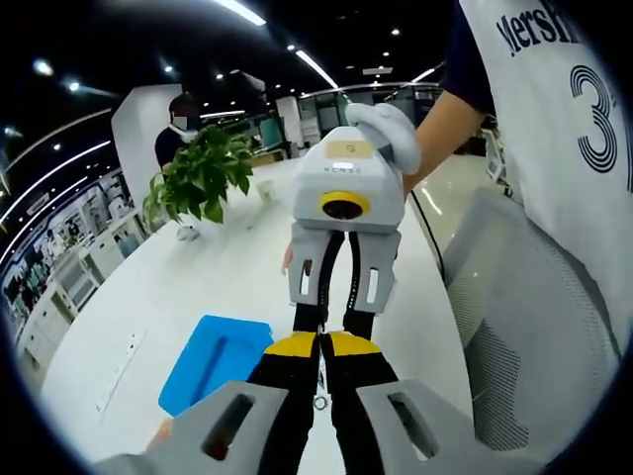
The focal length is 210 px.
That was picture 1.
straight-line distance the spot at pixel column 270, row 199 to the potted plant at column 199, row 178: 13.7 in
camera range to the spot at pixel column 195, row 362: 8.6 in
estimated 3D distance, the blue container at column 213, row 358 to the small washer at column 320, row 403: 6.9 in
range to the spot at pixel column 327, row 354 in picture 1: 3.7 in
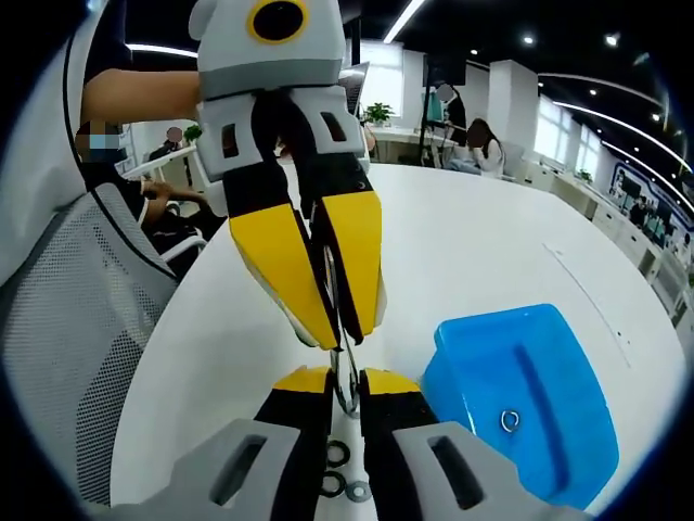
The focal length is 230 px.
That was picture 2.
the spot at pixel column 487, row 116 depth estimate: 117.2 in
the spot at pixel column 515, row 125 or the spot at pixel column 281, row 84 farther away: the spot at pixel column 515, row 125
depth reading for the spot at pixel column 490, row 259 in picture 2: 10.6 in
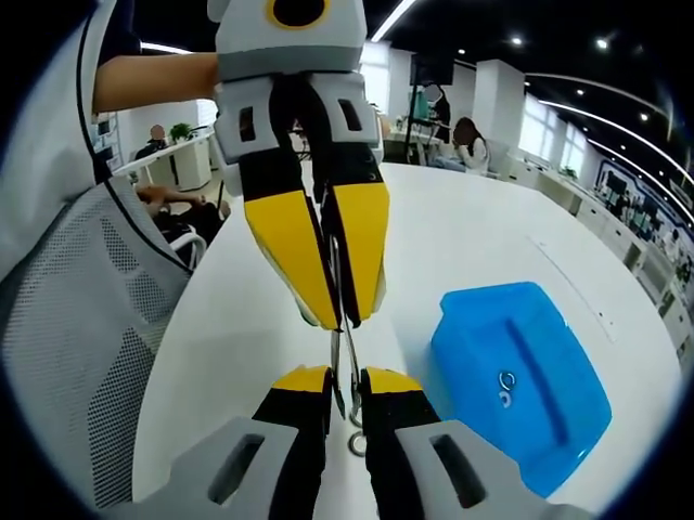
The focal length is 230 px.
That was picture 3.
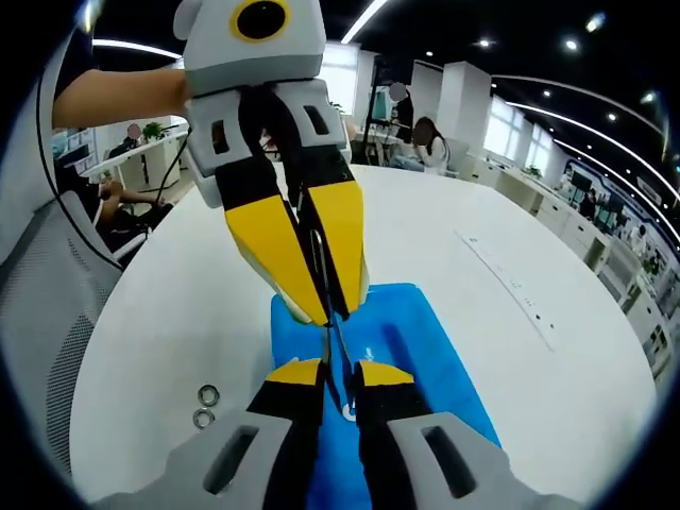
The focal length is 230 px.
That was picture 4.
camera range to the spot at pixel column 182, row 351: 6.1 in
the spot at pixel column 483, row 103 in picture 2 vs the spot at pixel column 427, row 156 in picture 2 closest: the spot at pixel column 427, row 156 in picture 2
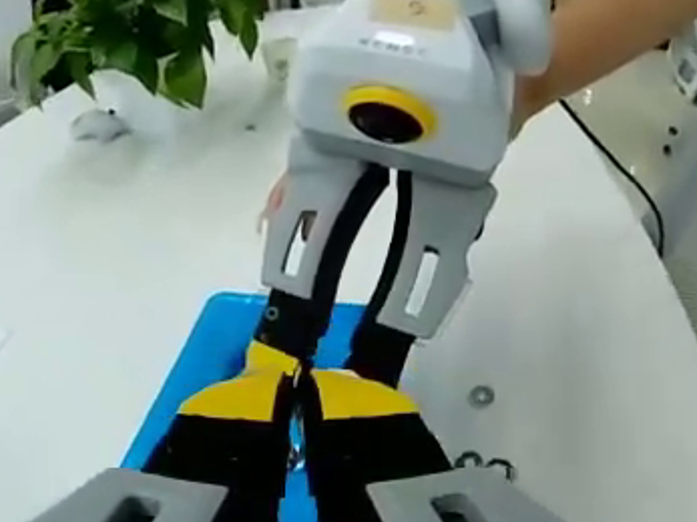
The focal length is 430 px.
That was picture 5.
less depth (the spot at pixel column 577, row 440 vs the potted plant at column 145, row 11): the spot at pixel column 577, row 440
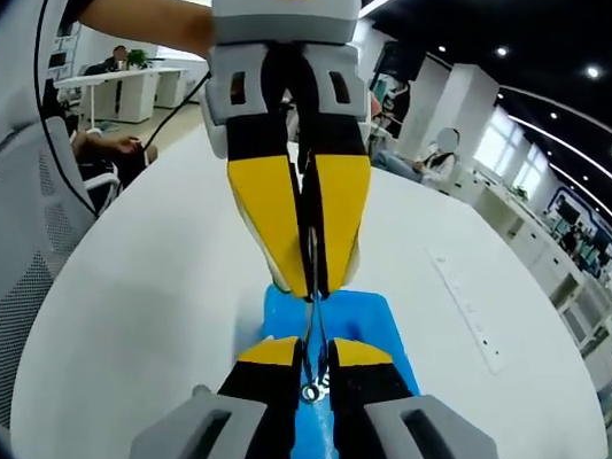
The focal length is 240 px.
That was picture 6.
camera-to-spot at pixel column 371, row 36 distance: 127.2 in
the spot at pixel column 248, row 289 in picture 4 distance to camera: 9.1 in
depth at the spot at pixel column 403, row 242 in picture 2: 11.7 in
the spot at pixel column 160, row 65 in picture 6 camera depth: 114.9 in
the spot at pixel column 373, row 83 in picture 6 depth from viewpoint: 64.4 in
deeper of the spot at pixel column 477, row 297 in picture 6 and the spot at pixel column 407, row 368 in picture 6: the spot at pixel column 477, row 297 in picture 6
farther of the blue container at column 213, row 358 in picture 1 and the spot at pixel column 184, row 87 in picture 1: the spot at pixel column 184, row 87 in picture 1
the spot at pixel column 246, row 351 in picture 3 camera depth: 6.5 in
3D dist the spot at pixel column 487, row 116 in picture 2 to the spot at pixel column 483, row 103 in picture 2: 16.6 in
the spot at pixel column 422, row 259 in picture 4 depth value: 12.4 in
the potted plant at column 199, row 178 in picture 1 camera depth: 17.4 in
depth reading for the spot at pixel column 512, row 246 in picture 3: 12.9 in
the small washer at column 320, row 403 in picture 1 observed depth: 7.3 in
